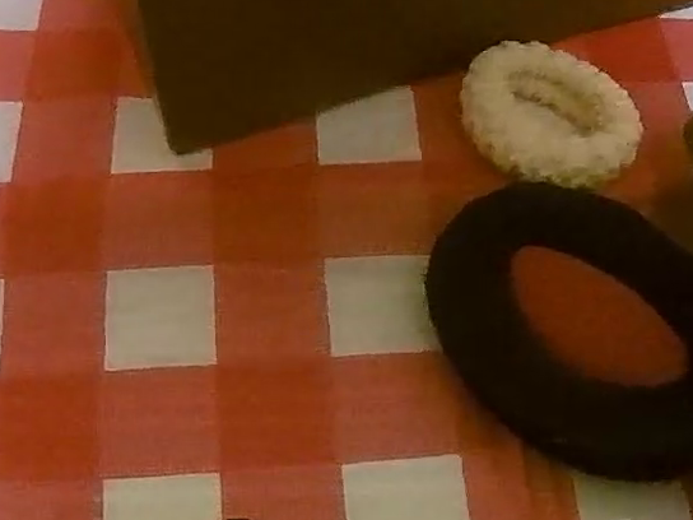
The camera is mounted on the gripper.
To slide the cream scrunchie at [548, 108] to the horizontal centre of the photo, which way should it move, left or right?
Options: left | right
left
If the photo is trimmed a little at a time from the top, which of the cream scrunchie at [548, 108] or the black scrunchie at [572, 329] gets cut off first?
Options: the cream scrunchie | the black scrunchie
the cream scrunchie
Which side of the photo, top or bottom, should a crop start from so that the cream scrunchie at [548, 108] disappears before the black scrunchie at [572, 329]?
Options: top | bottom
top
